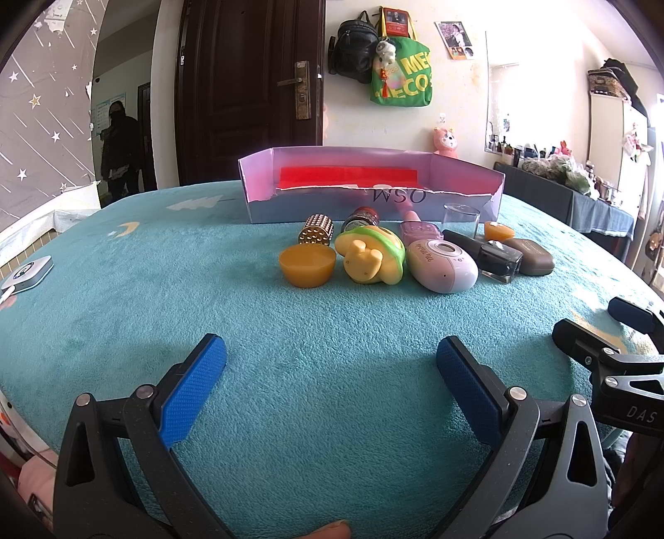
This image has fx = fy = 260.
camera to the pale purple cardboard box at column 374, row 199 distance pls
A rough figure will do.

The pale purple cardboard box at column 374, row 199 sits about 247 mm away.

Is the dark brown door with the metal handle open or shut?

Shut

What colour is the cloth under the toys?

Teal blue

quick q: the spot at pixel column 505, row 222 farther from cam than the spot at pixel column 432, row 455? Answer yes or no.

yes

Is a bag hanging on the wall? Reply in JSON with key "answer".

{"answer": "yes"}

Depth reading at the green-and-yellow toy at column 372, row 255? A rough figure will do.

Maybe 145 mm.

